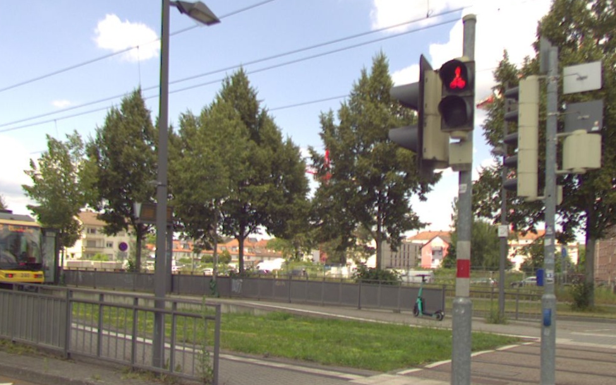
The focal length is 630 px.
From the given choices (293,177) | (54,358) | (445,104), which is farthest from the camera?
(293,177)

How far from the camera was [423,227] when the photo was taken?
3248 cm

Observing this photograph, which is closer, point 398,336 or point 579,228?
point 398,336

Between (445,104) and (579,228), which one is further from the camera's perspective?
(579,228)

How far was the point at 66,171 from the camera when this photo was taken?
1134 inches

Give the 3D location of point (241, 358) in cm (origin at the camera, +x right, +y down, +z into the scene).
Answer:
(-102, 249, 950)

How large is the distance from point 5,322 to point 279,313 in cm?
941

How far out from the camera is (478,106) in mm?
5119

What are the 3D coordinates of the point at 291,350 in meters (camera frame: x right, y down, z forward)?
(-0.28, 2.59, 10.43)

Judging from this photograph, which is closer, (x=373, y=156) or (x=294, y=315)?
(x=294, y=315)

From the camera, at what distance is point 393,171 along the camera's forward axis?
103 ft

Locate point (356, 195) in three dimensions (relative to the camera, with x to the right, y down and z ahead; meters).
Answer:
(2.58, 0.18, 34.22)

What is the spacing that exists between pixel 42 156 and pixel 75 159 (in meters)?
2.17

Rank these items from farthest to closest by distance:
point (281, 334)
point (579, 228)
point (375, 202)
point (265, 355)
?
point (375, 202)
point (579, 228)
point (281, 334)
point (265, 355)

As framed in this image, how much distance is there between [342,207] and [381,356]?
26.5 m

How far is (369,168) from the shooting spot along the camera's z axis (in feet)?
101

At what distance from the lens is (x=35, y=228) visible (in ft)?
81.0

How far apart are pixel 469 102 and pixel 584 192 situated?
22617 mm

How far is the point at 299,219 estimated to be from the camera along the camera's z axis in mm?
34507

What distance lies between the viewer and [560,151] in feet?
24.5

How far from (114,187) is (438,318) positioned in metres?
33.1

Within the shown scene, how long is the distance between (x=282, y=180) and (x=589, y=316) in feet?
68.1

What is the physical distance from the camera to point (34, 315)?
28.7 feet
